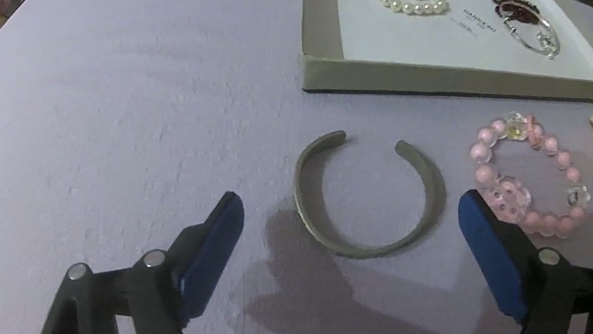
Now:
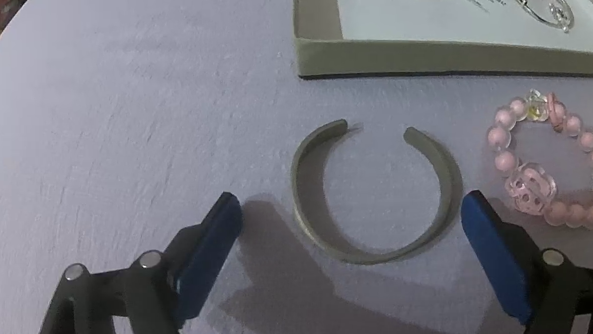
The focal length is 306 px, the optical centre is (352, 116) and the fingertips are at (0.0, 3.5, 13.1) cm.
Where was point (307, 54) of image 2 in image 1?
[312, 71]
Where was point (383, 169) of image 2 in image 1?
[375, 176]
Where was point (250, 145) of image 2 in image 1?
[256, 150]
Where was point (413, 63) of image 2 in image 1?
[406, 83]
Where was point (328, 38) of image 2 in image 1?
[331, 57]
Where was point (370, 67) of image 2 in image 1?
[368, 85]
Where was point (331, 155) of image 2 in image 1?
[329, 162]
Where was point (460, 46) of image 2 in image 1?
[450, 70]
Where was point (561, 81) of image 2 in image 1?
[543, 104]
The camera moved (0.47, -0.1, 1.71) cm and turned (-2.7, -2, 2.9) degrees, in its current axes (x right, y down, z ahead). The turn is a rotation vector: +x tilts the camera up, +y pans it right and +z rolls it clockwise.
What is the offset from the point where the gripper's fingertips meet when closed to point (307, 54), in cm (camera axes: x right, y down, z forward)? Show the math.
Match in image 1: (312, 71)
Lens distortion: small
Corrected for the turn = (312, 71) rotated by (2.7, 2, -2.9) degrees = (320, 58)
Shift in x = 320 - 307 = 13 px
Pixels from centre = 320 - 352 = -32 px
Depth = (focal length × move right - pixels from centre × move ahead) / shift = (306 × 0.47 - (-32) × 1.71) / 13 = (143.82 - (-54.72)) / 13 = 198.54 / 13 = 15.3 cm
Right of the camera = (x - centre x) × depth / focal length = (307 - 352) × 15.3 / 306 = -2.2 cm
Down from the camera = (y - centre y) × depth / focal length = (54 - 116) × 15.3 / 306 = -3.1 cm
From the fingertips = (right, down, depth) - fingertips = (-2.2, -3.1, 15.3) - (0.0, 3.5, 13.1) = (-2.2, -6.6, 2.2) cm
Between the fingers? no
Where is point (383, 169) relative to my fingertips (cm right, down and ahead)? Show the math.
Match in image 1: (375, 176)
Lens distortion: small
Corrected for the turn = (375, 176) rotated by (2.7, 2, -2.9) degrees = (388, 160)
Shift in y = 160 - 169 = -9 px, too small to triangulate
Depth by eye ≈ 13.4 cm
Right of the camera = (x - centre x) × depth / focal length = (383 - 352) × 13.4 / 306 = 1.4 cm
Down from the camera = (y - centre y) × depth / focal length = (169 - 116) × 13.4 / 306 = 2.3 cm
From the fingertips = (right, down, depth) - fingertips = (1.4, 2.3, 13.4) - (0.0, 3.5, 13.1) = (1.4, -1.2, 0.3) cm
Between the fingers? maybe
